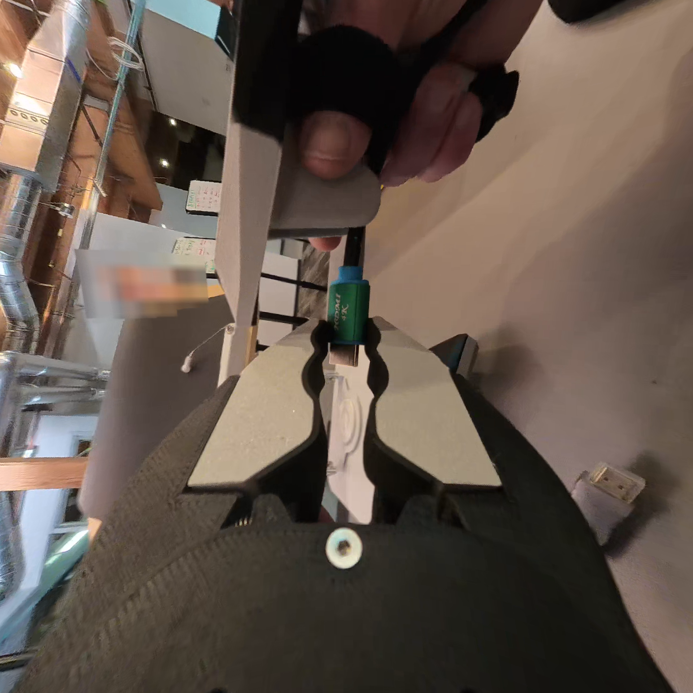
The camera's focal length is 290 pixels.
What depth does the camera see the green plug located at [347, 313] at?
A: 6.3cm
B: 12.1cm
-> B
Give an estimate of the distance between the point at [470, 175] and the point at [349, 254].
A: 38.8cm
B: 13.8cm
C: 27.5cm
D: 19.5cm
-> D
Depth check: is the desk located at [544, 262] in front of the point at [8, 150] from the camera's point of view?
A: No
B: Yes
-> B
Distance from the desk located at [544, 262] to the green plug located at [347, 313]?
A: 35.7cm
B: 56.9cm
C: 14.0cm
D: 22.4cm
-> C
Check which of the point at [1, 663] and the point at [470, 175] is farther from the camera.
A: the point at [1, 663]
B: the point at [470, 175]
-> A
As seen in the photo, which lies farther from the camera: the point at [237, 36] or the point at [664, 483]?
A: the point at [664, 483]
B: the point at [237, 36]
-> A
